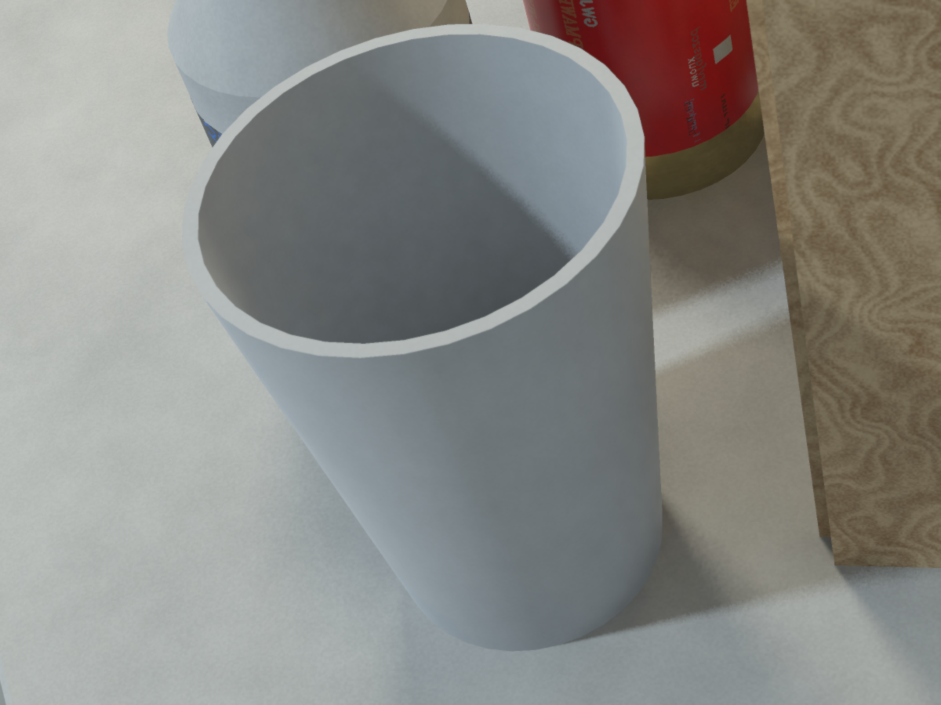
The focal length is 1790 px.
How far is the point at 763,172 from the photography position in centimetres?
45.5

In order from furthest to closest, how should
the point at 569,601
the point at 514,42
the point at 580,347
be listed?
the point at 569,601 > the point at 514,42 > the point at 580,347

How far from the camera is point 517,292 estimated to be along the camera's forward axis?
38.1 cm

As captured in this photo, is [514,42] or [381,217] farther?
[381,217]

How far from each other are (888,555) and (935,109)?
4.82 inches

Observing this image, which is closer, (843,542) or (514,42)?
(514,42)

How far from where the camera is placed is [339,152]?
1.157ft

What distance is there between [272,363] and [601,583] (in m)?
0.097

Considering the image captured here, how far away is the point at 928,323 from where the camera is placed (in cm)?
31.2

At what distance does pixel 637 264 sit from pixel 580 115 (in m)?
0.038

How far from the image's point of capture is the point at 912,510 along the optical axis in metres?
0.354

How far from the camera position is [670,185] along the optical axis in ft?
1.486

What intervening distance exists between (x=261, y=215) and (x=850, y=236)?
113 mm

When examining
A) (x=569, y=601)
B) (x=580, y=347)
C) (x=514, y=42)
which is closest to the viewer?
(x=580, y=347)

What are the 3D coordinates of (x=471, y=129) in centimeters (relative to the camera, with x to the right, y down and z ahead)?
(0.0, -4.4, 35.4)

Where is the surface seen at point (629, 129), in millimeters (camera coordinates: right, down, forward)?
(28, -39, 311)

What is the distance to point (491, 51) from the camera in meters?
0.340

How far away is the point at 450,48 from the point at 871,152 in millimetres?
93

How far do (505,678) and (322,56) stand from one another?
13.4 centimetres

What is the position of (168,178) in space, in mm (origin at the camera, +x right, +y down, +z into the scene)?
(-85, -49, 506)

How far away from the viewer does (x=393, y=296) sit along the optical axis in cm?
37.7

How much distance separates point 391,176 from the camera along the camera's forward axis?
1.183ft

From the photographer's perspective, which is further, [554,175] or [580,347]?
[554,175]
